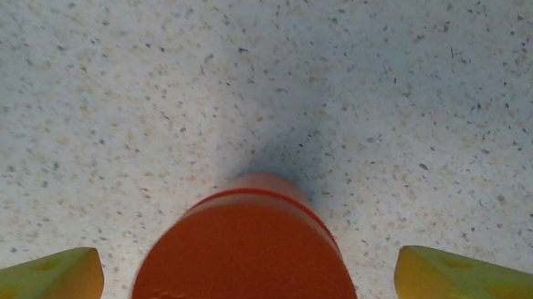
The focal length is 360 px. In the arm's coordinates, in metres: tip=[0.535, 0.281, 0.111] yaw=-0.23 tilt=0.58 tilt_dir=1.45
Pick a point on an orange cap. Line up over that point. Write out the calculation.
Orange cap: at (247, 272)
Spot straight below the gripper: (247, 264)
Offset right in the image ~ 0.001 m
Offset up in the image ~ 0.002 m
Image right, in the arm's axes = (cos(yaw), sin(yaw)) = (cos(-0.23), sin(-0.23)) = (0.974, -0.228)
Image up, in the arm's axes = (-sin(yaw), cos(yaw)) = (0.228, 0.974)
Move = offset right * image right + offset up * image up = 0.001 * (0.974, -0.228) + 0.002 * (0.228, 0.974) = (0.001, 0.002) m
Goal = tip + move = (0.535, 0.281) + (0.001, 0.002) = (0.536, 0.283) m
Length of the move = sqrt(0.001**2 + 0.002**2) = 0.002 m
Lined up before the move (within 0.02 m)? 0.002 < 0.02, so yes
